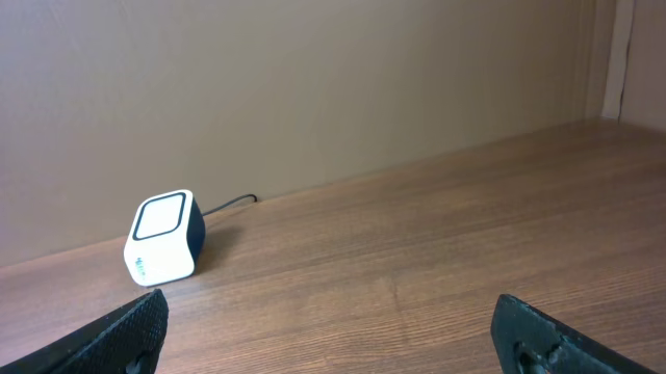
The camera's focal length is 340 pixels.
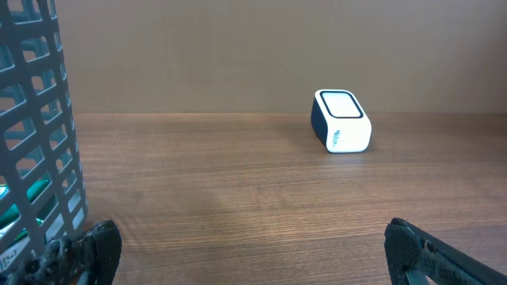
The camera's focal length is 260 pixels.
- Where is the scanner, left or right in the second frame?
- right
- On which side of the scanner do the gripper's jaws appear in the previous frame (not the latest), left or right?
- right
